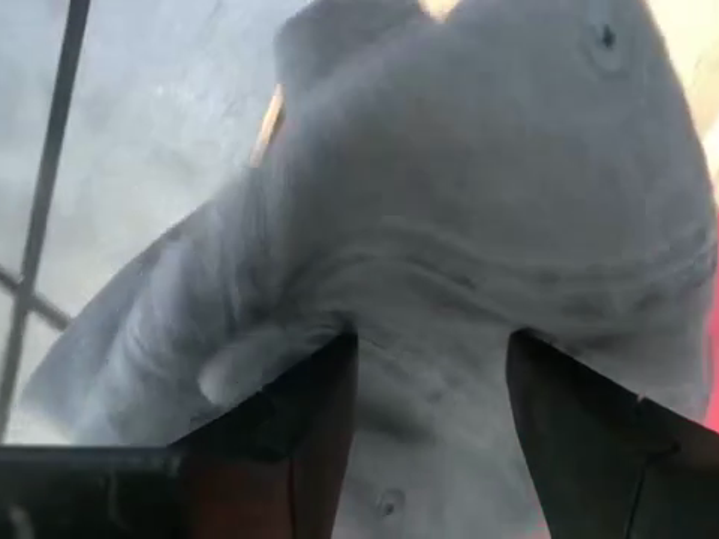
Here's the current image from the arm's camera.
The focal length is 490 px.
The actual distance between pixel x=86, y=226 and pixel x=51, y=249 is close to 17 centimeters.
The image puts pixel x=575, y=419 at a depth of 7 centimeters.
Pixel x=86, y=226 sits 140 centimeters from the camera.
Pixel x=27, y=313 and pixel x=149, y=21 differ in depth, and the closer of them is pixel x=149, y=21.
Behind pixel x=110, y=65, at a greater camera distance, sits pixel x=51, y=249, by 20 centimeters.
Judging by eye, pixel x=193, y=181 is 122 centimeters from the camera.
